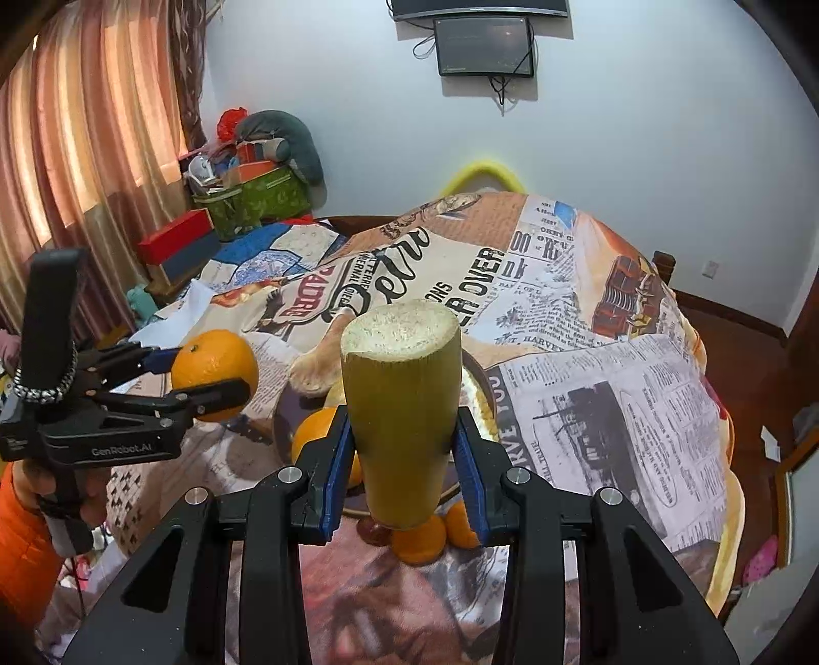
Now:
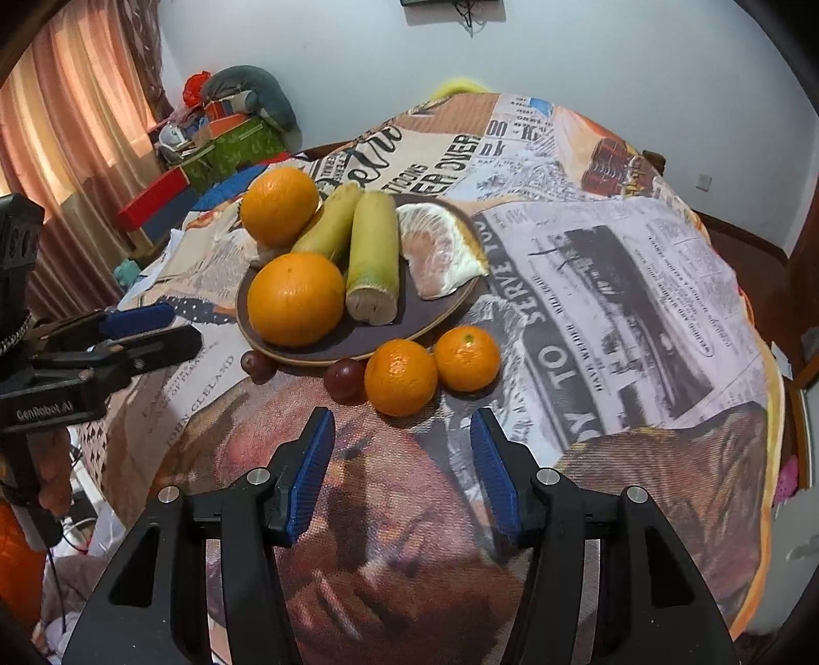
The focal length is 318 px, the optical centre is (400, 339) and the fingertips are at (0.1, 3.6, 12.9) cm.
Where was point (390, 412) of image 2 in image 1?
[409, 560]
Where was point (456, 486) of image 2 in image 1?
[450, 611]
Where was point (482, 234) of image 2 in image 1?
[495, 391]
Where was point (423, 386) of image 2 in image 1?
[435, 537]
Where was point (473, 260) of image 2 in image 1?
[486, 434]
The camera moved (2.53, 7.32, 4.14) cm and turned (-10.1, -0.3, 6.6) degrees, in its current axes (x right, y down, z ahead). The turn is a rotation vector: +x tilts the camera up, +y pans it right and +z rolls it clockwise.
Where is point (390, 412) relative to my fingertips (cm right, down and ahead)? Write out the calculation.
In image 1: (409, 560)
Lens distortion: too large to triangulate
Estimated depth ≈ 14.6 cm
Right of the camera = (x − centre x) × depth / focal length = (390 − 400) × 14.6 / 318 = -0.5 cm
Down from the camera = (y − centre y) × depth / focal length = (412 − 339) × 14.6 / 318 = 3.4 cm
From the fingertips = (right, down, depth) − fingertips = (-0.5, 3.4, 14.6) − (0.1, 3.6, 12.9) = (-0.6, -0.2, 1.7) cm
Between the fingers? no
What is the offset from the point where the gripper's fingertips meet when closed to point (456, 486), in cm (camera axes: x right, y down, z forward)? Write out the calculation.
In image 1: (450, 611)
Lens distortion: too large to triangulate
Estimated depth ≈ 12.8 cm
Right of the camera ≈ 2.5 cm
Down from the camera ≈ 6.5 cm
From the fingertips = (right, down, depth) − fingertips = (2.5, 6.5, 12.8) − (0.1, 3.6, 12.9) = (2.4, 2.9, -0.1) cm
Between the fingers? no
